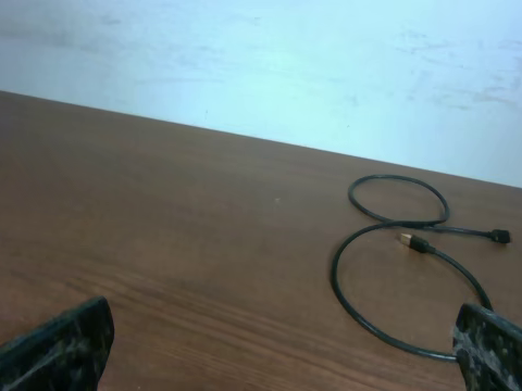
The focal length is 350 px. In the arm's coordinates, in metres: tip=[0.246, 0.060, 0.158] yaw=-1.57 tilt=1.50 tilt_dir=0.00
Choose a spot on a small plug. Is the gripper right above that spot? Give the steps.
Small plug: at (411, 240)
Where the gripper would land: below the picture
Error right in the picture ~ 0.152 m
Error up in the picture ~ 0.264 m
Picture right, in the arm's axes = (cos(yaw), sin(yaw)) = (cos(-1.57), sin(-1.57)) = (0.001, -1.000)
Picture up, in the arm's axes = (-sin(yaw), cos(yaw)) = (1.000, 0.001)
Move = error right * picture right + error up * picture up = 0.152 * (0.001, -1.000) + 0.264 * (1.000, 0.001) = (0.264, -0.152) m
Target = tip + move = (0.246, 0.060) + (0.264, -0.152) = (0.510, -0.092) m
Length of the move = sqrt(0.264**2 + (-0.152)**2) = 0.305 m
Lined up (within 0.02 m)? 0.305 >= 0.02, so no
